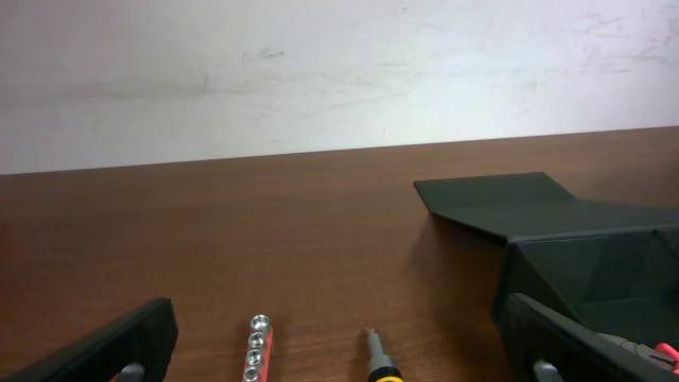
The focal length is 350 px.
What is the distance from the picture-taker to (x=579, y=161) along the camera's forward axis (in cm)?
56.9

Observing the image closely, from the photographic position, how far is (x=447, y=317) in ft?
0.998

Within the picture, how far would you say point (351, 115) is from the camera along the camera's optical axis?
613 mm

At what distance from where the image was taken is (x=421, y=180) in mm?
526

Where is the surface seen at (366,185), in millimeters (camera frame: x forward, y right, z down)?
(517, 39, -10)

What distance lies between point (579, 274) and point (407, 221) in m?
0.190

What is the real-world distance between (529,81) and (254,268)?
0.578 meters

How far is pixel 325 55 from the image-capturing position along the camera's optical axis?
56.1 cm

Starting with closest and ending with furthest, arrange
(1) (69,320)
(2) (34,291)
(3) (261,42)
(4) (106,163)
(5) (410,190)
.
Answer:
(1) (69,320)
(2) (34,291)
(5) (410,190)
(3) (261,42)
(4) (106,163)

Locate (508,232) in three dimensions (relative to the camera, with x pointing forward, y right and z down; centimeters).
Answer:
(28.2, 13.8, 3.3)

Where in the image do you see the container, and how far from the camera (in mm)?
[578,249], 276 mm

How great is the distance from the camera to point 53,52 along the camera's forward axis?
509 mm

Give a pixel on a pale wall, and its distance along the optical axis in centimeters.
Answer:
(318, 74), 57.4 centimeters

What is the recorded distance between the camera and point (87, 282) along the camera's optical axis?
1.151 feet

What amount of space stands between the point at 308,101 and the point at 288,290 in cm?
35.9

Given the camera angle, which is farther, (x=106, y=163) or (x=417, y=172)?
(x=106, y=163)

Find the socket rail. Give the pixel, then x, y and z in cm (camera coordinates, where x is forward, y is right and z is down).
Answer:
(258, 345), at (25.5, -6.1, 11.4)

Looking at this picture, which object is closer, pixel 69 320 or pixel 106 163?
pixel 69 320

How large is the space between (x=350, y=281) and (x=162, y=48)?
459 mm

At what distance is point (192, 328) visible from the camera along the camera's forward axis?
299 millimetres
